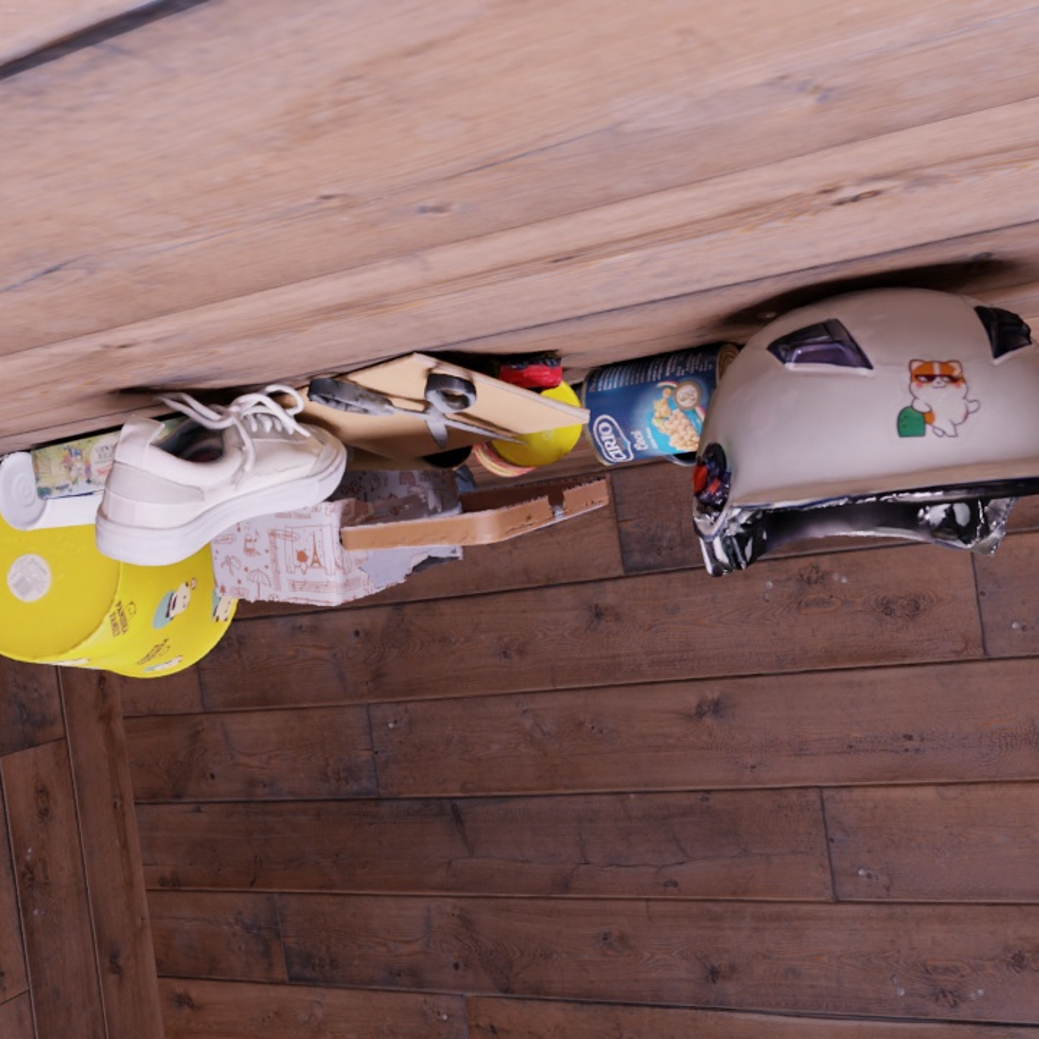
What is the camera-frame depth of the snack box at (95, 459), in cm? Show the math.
Opposite edges: (33, 479), (219, 436)
Physical span across the view: about 15.1 cm
Apparent span = sqrt((219 - 33)^2 + (479 - 436)^2) = 191 px
Focal length: about 1320 px
Distance from the camera = focal length * physical span / apparent span = 1320 * 15.1 / 191 = 104.4 cm
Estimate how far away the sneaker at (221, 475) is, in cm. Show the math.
Opposite edges: (96, 546), (343, 443)
Physical span across the view: about 17.4 cm
Apparent span = sqrt((343 - 96)^2 + (546 - 443)^2) = 268 px
Distance from the camera = focal length * physical span / apparent span = 1320 * 17.4 / 268 = 85.7 cm
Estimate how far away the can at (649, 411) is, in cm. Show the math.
Opposite edges: (600, 460), (738, 347)
Physical span across the view: about 13.4 cm
Apparent span = sqrt((738 - 600)^2 + (460 - 347)^2) = 178 px
Distance from the camera = focal length * physical span / apparent span = 1320 * 13.4 / 178 = 99.4 cm
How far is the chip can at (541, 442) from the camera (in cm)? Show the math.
Opposite edges: (486, 470), (577, 395)
Physical span across the view: about 9.6 cm
Apparent span = sqrt((577 - 486)^2 + (470 - 395)^2) = 118 px
Distance from the camera = focal length * physical span / apparent span = 1320 * 9.6 / 118 = 107.4 cm
